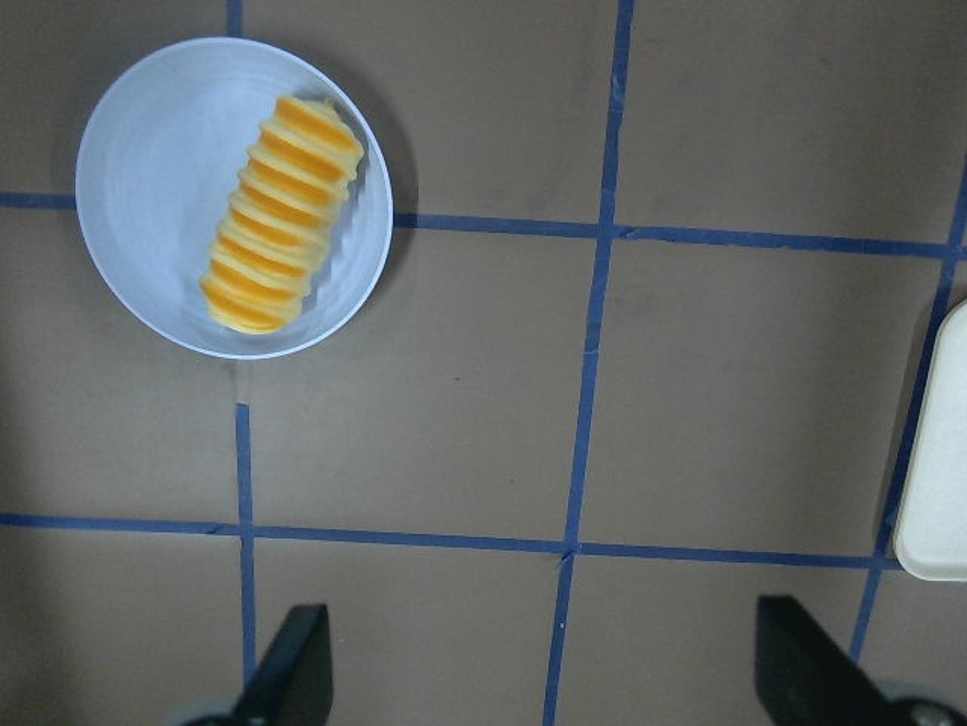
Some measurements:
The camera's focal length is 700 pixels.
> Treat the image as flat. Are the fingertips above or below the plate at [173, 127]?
In the image, the fingertips are below the plate at [173, 127].
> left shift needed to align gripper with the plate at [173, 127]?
Yes.
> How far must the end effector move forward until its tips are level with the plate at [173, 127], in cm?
That'd be 31.4 centimeters.
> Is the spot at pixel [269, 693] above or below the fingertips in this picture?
In the picture, the spot at pixel [269, 693] is below the fingertips.
